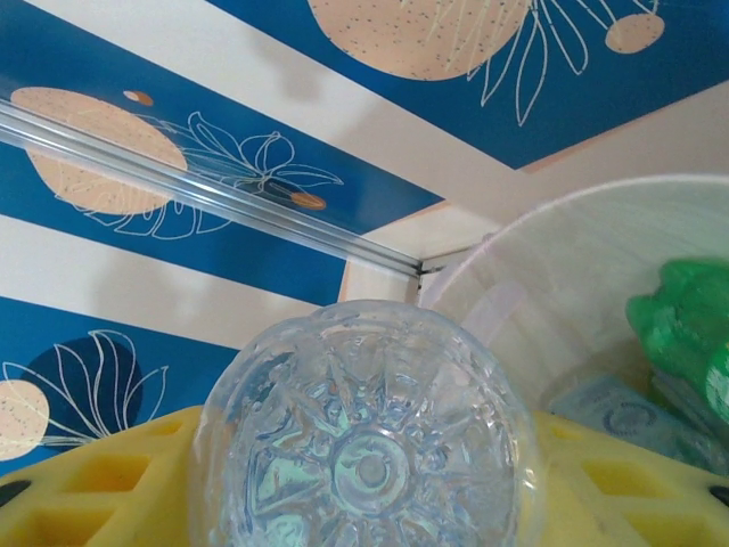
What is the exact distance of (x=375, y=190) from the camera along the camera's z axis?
63.5cm

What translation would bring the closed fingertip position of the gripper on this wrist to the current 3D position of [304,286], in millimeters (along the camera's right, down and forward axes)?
(-105, -10, 712)

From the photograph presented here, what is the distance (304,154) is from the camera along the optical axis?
0.573m

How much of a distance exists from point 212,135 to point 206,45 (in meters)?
0.172

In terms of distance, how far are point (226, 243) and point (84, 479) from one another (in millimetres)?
707

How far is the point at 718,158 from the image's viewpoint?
1.352ft

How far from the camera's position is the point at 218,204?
28.94 inches

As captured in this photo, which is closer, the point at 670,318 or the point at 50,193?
the point at 670,318

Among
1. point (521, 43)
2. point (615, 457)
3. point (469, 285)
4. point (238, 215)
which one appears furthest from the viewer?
point (238, 215)

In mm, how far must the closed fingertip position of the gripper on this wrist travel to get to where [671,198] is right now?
167

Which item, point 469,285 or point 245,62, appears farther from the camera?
point 245,62

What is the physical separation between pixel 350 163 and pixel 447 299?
1.117 feet

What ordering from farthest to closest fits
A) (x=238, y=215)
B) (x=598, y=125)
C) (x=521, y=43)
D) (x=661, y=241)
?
(x=238, y=215) → (x=598, y=125) → (x=521, y=43) → (x=661, y=241)

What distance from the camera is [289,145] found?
21.96 inches

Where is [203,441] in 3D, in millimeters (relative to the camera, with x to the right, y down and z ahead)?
(-28, 30, 78)

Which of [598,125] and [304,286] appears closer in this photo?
[598,125]

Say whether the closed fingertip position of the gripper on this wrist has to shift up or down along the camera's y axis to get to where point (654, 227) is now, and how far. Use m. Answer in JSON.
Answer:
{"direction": "up", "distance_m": 0.055}

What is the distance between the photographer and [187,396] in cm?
69.1

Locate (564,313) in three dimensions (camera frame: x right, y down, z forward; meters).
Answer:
(0.133, 0.026, 0.293)

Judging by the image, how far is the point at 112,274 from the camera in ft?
2.175

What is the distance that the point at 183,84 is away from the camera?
0.480 metres

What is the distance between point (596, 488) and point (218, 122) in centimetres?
56.3

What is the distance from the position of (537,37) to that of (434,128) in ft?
0.479

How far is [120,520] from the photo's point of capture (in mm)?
55

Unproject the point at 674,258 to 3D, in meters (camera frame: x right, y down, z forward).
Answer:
(0.163, -0.008, 0.231)

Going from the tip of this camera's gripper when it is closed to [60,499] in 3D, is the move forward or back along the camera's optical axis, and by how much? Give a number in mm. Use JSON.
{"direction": "back", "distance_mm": 35}

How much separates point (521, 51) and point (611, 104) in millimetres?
98
